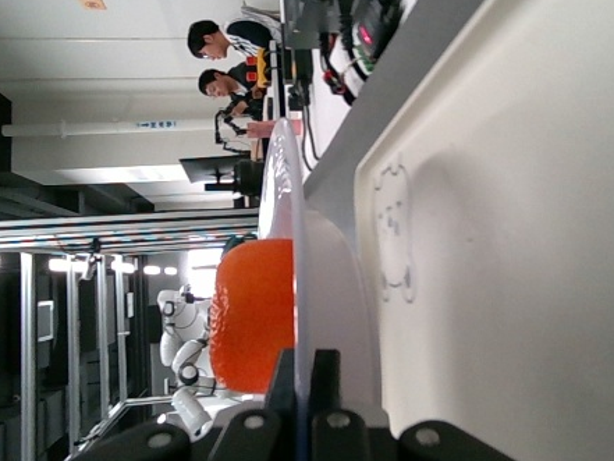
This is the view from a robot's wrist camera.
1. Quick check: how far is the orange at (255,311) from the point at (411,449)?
about 0.088 m
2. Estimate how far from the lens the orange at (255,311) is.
about 0.189 m
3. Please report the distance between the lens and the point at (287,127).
about 0.216 m
